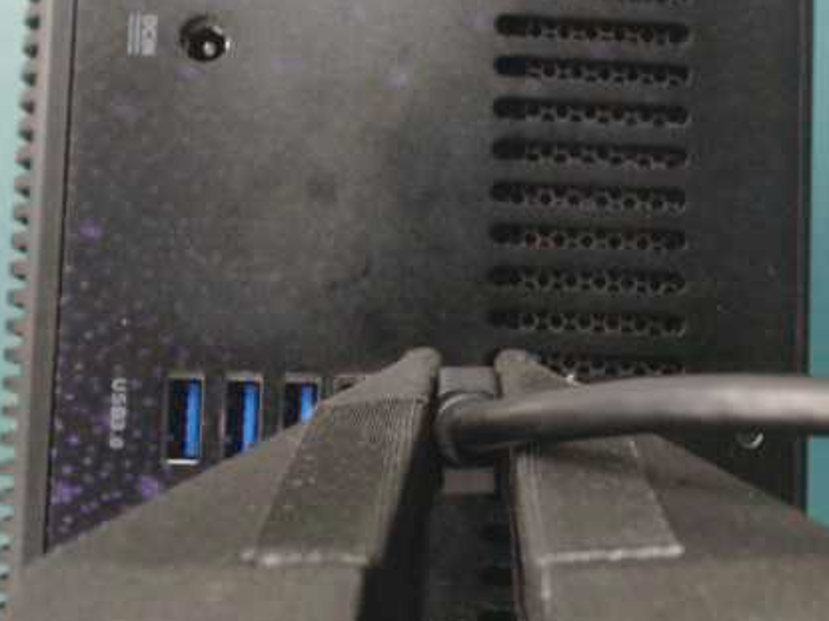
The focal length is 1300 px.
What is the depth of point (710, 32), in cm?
19.3
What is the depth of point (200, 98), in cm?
19.0
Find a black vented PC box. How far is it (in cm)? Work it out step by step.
Location: (358, 114)
Edges: (16, 216), (806, 216)
Apparent size = 806 − 16 = 790 px
True size ≈ 11.8 cm
Depth = focal length × true size / apparent size = 1300 × 11.8 / 790 = 19.4 cm
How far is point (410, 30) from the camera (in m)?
0.191
